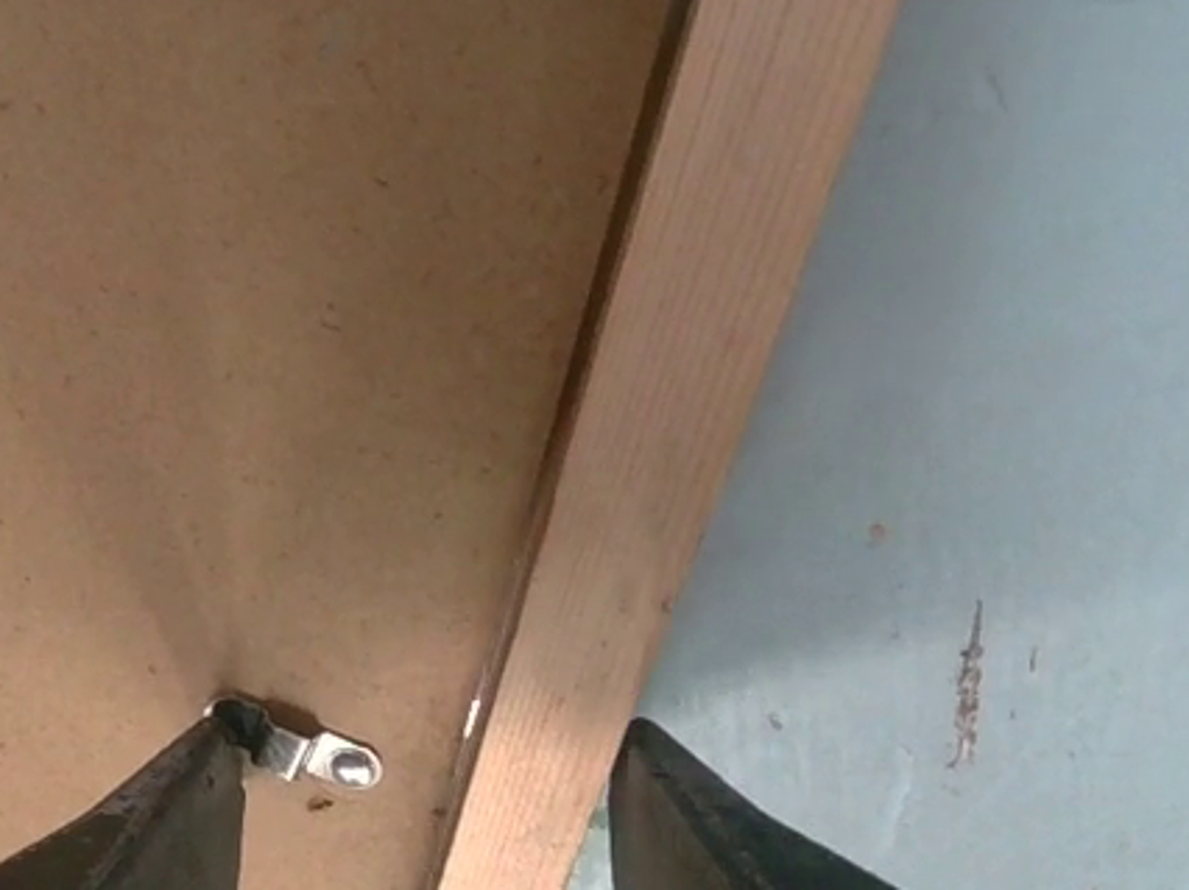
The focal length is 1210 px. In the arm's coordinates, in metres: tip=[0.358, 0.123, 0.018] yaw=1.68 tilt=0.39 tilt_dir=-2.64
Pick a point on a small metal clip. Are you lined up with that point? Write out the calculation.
Small metal clip: at (325, 757)
Where the gripper would land: (433, 706)
Error right in the picture ≈ -0.015 m
Error up in the picture ≈ -0.009 m
Picture right, in the arm's axes = (cos(yaw), sin(yaw)) = (cos(1.68), sin(1.68)) = (-0.109, 0.994)
Picture up, in the arm's axes = (-sin(yaw), cos(yaw)) = (-0.994, -0.109)
Move = error right * picture right + error up * picture up = -0.015 * (-0.109, 0.994) + (-0.009) * (-0.994, -0.109) = (0.011, -0.014) m
Target = tip + move = (0.358, 0.123) + (0.011, -0.014) = (0.369, 0.109) m
Distance to move = sqrt(0.011^2 + (-0.014)^2) = 0.018 m
Lined up (within 0.02 m)? 0.018 < 0.02, so yes
